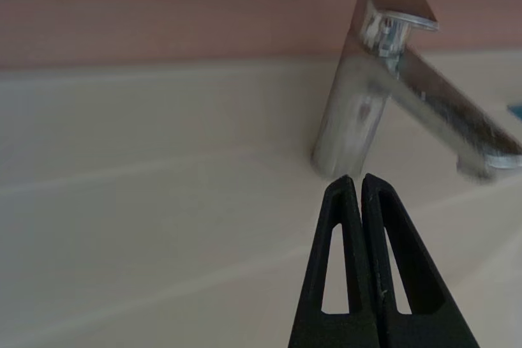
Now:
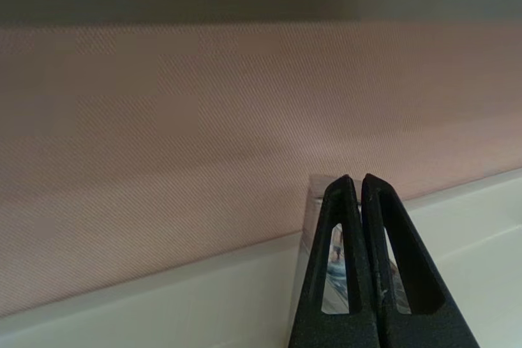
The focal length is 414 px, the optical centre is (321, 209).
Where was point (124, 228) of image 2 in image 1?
[197, 12]
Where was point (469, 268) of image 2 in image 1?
hidden
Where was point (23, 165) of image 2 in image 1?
out of view
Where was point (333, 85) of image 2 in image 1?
out of view
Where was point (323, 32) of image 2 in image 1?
out of view
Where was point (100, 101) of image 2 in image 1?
out of view
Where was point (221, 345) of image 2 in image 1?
[253, 153]
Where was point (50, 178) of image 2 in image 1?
out of view
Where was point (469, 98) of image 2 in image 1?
out of view
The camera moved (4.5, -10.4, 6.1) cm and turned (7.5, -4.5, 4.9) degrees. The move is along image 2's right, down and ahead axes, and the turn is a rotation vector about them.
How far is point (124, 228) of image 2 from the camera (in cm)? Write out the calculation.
Same point in image 1: (197, 12)
Lens distortion: small
With the camera's turn undone = (197, 12) rotated by (-7.5, 4.5, -4.9) degrees = (224, 87)
Parallax in y = 87 - 228 = -141 px
Pixels from centre = 87 - 209 = -122 px
Depth = (focal length * move down - pixels from centre * move ahead) / parallax = (414 * (-10.4) - (-122) * 6.1) / (-141) = (-4305.6 - (-744.2)) / (-141) = -3561.4 / (-141) = 25.3 cm
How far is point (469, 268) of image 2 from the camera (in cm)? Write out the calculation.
Same point in image 1: hidden, so can't triangulate
Depth by eye ≈ 41.0 cm
